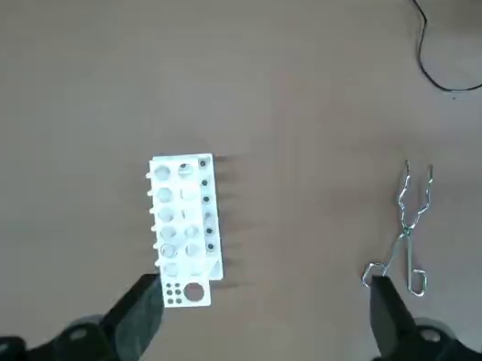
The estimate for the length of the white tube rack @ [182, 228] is 0.226 m.
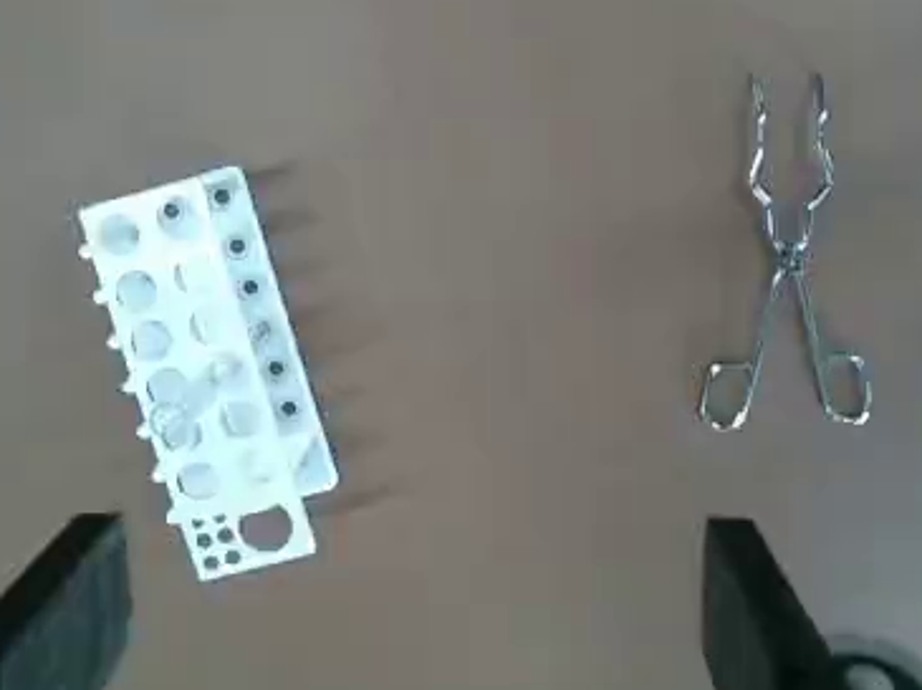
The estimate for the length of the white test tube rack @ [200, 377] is 0.224 m.
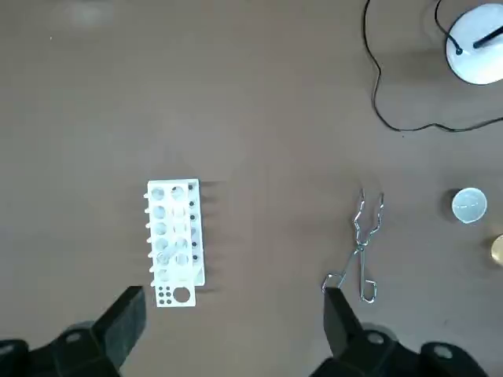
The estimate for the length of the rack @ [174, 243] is 0.227 m.
